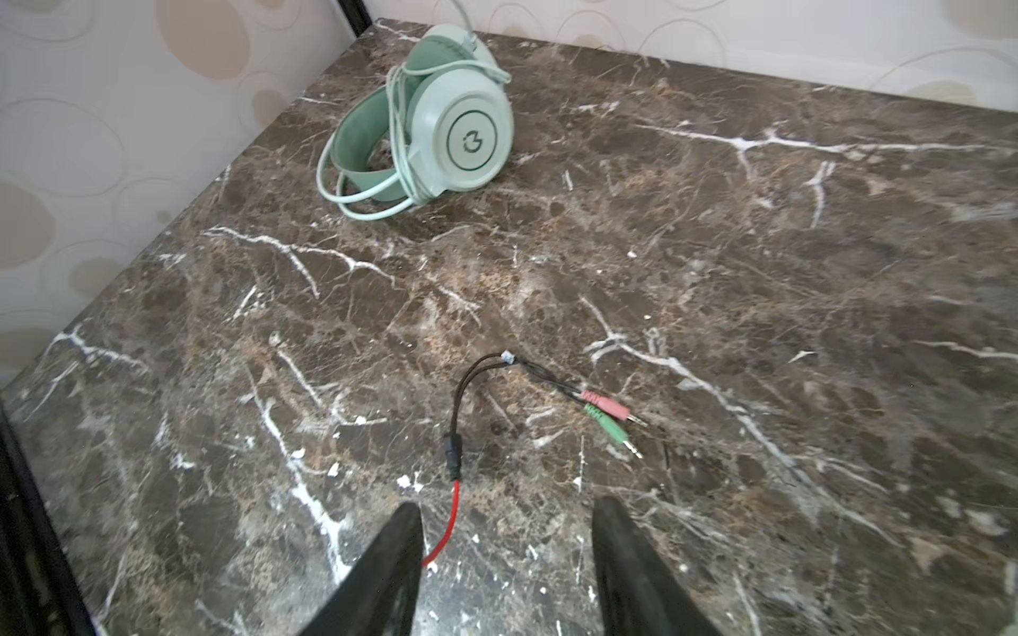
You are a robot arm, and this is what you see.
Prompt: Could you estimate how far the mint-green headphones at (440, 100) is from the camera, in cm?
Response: 30.4 centimeters

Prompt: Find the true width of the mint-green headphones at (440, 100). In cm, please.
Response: 22.0 centimeters

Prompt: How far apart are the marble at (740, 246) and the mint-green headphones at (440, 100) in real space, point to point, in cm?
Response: 27.4 centimeters

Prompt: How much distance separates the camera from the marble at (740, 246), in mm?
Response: 290 millimeters

